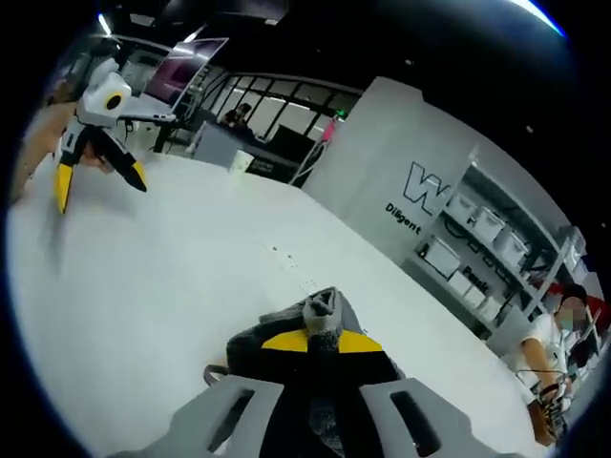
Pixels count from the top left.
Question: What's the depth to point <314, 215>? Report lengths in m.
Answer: Approximately 0.77m.

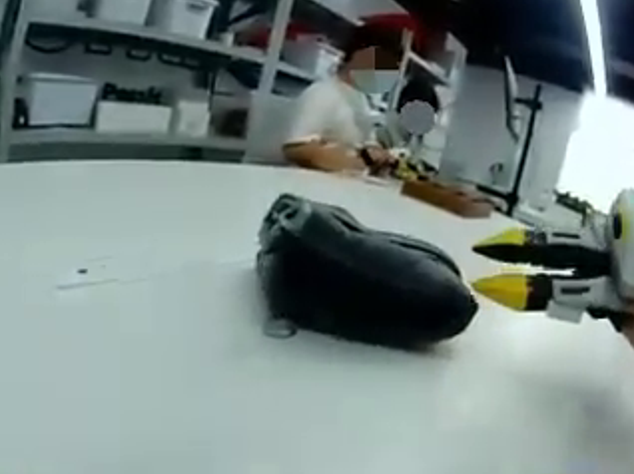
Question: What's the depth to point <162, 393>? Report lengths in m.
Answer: Approximately 0.21m.

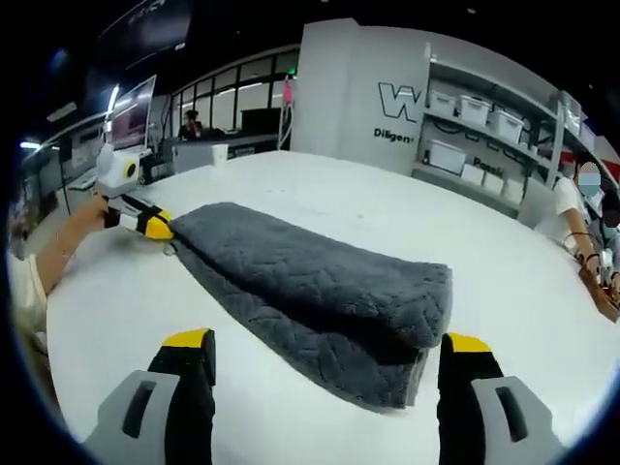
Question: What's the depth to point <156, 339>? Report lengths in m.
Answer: Approximately 0.14m.

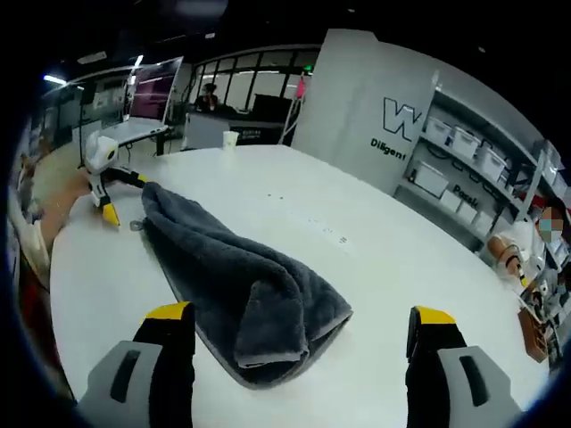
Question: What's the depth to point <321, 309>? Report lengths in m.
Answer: Approximately 0.20m.

